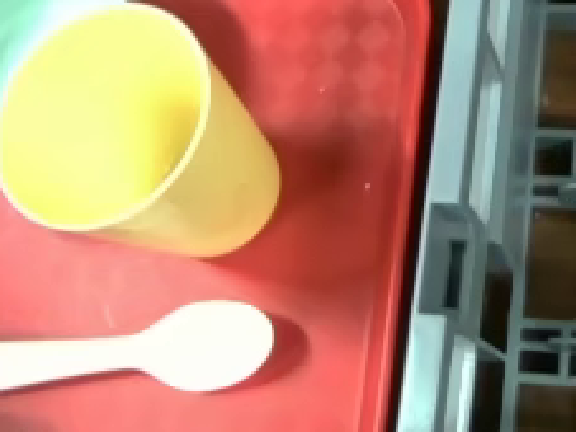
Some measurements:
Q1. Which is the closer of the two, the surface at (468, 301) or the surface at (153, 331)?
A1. It's the surface at (468, 301).

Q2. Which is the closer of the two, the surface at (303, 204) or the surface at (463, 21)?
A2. It's the surface at (463, 21).

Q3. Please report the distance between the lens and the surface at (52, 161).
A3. Looks like 30.3 centimetres.

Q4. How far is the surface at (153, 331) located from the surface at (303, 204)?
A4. Around 7.5 centimetres.

